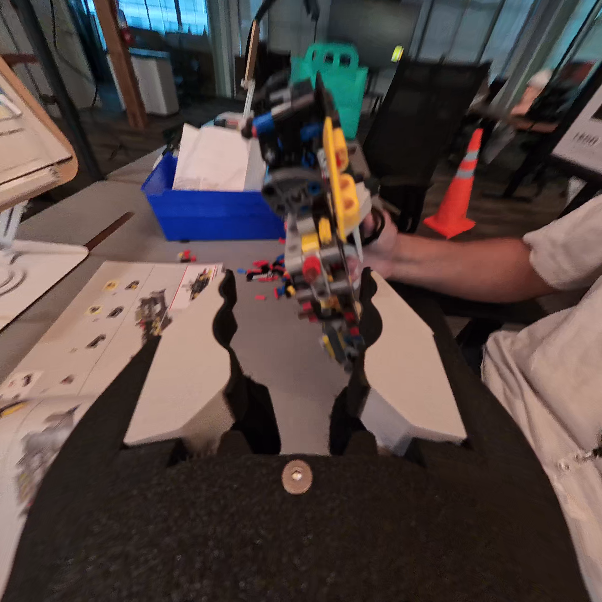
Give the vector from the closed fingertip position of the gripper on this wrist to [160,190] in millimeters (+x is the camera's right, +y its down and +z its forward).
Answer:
(-272, -200, 337)

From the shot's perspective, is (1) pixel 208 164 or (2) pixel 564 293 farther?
(1) pixel 208 164

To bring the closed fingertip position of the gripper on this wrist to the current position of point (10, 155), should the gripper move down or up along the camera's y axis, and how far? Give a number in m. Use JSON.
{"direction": "up", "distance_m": 0.164}

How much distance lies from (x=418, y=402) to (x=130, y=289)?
1.409 ft

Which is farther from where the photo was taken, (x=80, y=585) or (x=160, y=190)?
(x=160, y=190)

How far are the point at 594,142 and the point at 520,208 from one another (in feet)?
9.53

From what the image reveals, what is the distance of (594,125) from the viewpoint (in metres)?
0.50

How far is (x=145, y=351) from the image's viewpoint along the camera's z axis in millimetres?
83

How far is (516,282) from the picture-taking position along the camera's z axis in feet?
1.23

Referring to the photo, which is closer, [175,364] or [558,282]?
[175,364]

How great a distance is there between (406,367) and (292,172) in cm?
8.4

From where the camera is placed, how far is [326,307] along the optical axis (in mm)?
143

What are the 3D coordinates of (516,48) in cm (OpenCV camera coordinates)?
(392.1, -458.7, 458.7)

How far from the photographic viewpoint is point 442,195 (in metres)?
2.75

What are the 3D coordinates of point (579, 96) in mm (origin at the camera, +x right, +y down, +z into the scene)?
(569, -419, 516)

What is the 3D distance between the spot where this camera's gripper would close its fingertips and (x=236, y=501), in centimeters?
11.9

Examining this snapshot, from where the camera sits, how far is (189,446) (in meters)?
0.06

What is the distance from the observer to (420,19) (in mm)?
4734

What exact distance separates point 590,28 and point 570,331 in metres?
6.27

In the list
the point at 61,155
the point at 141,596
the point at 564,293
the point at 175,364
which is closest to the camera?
the point at 141,596

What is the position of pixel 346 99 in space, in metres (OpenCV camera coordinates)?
(0.203, -0.890, 1.115)

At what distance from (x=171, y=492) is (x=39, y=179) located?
1.484 feet

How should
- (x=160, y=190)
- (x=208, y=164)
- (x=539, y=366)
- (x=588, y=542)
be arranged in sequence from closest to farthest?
(x=588, y=542)
(x=539, y=366)
(x=160, y=190)
(x=208, y=164)

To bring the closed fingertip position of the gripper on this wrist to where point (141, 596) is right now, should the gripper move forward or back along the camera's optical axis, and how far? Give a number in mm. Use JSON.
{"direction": "back", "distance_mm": 116}

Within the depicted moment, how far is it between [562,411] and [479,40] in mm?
7608

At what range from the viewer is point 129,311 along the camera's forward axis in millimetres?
350

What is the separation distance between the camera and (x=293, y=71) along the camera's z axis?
1.15 metres
